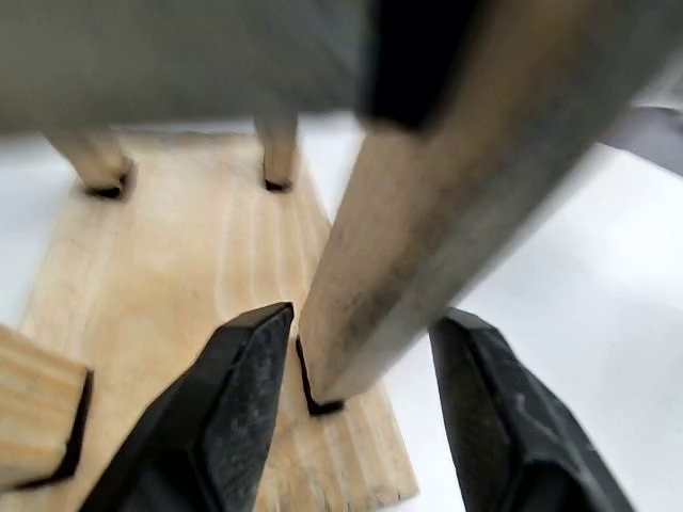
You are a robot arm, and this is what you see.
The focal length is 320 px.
Question: Compared with the spot at (89, 271), is the spot at (271, 63) closer to the camera? Reply YES or NO.
Answer: YES

Question: Camera distance of the spot at (258, 425)?
Answer: About 72 millimeters

Question: At what distance from the camera does the spot at (593, 22) appear?
Answer: About 37 millimeters

Question: What is the distance between the camera and the spot at (258, 366)?
Answer: About 72 millimeters

Question: Please determine whether the spot at (583, 161) is closer to the camera than the spot at (104, 291). Reply YES or NO.
Answer: YES

Question: Could you tell me how far apart the spot at (258, 366) and the spot at (104, 291) really are?
Answer: About 131 millimeters

